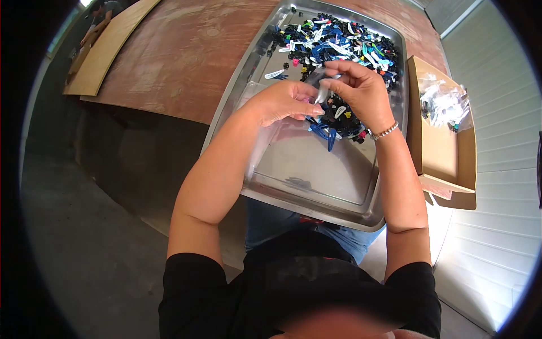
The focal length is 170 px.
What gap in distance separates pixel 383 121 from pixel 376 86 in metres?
0.05

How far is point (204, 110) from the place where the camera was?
35.6cm

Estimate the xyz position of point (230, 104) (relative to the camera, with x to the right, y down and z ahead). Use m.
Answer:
(-0.115, -0.135, 0.331)

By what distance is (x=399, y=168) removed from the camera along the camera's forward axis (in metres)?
0.22

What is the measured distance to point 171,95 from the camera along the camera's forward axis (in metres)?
0.36

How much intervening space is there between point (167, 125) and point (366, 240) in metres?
1.40

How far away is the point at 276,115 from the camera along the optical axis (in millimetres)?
261

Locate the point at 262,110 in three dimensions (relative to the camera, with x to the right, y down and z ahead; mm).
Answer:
(-35, -90, 250)

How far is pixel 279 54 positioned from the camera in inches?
14.32

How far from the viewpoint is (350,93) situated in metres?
0.21

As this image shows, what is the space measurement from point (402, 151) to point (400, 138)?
0.02m

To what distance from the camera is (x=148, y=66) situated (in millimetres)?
369

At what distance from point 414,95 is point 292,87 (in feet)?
0.95

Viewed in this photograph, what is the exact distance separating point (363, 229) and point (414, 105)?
0.30 metres

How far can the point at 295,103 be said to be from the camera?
10.25 inches

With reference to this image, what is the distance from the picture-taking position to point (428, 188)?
34.4 centimetres

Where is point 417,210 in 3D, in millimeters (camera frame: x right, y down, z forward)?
(224, 70, 228)

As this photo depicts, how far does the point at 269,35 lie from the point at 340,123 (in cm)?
30.3
